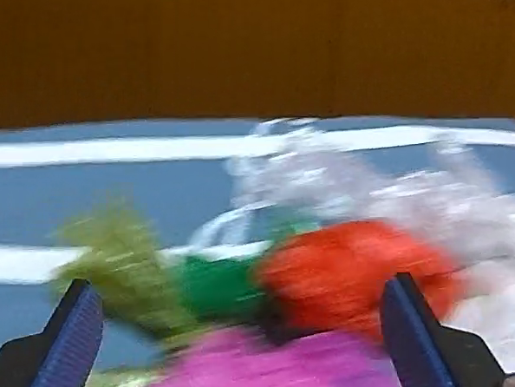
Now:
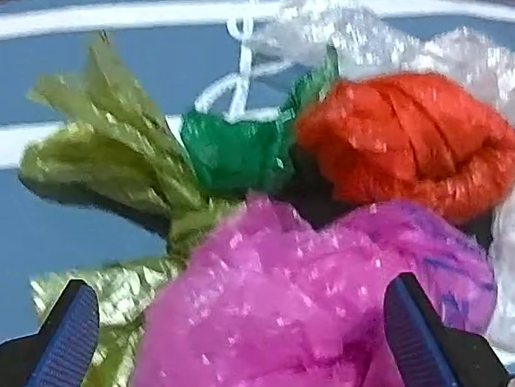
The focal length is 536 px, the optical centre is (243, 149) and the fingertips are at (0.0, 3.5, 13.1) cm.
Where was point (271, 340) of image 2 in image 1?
out of view
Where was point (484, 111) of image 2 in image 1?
[421, 252]
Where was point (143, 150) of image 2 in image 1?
[146, 279]
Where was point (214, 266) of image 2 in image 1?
[193, 370]
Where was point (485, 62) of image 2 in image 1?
[440, 201]
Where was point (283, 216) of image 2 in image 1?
[251, 337]
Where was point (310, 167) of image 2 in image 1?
[273, 300]
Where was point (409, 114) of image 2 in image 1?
[351, 259]
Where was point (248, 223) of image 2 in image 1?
[222, 342]
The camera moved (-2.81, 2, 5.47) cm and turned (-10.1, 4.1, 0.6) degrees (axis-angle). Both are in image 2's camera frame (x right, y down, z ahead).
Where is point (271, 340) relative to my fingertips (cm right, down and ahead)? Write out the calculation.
Match in image 1: out of view, so can't triangulate
Estimated depth ≈ 12.1 cm
Right of the camera ≈ 0.7 cm
Down from the camera ≈ 4.5 cm
From the fingertips = (right, down, depth) - fingertips = (0.7, 4.5, 12.1) - (0.0, 3.5, 13.1) = (0.7, 1.0, -1.0) cm
Would the fingertips close on that exact spot? yes
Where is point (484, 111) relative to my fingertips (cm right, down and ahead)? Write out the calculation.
Match in image 1: (421, 252)
Lens distortion: significant, but it mostly cancels in the depth
Corrected for the turn = (421, 252) rotated by (10.1, -4.1, -0.6) degrees = (377, 154)
Parallax in x = 377 - 484 = -107 px
Pixels from centre = 377 - 243 = 134 px
Depth = (focal length × move right - pixels from centre × move ahead) / parallax = (536 × (-2.81) - 134 × 5.47) / (-107) = (-1506.16 - 732.98) / (-107) = -2239.14 / (-107) = 20.9 cm
Right of the camera ≈ 10.1 cm
Down from the camera ≈ -1.6 cm
From the fingertips = (right, down, depth) - fingertips = (10.1, -1.6, 20.9) - (0.0, 3.5, 13.1) = (10.1, -5.1, 7.8) cm
Would the fingertips close on that exact spot? no
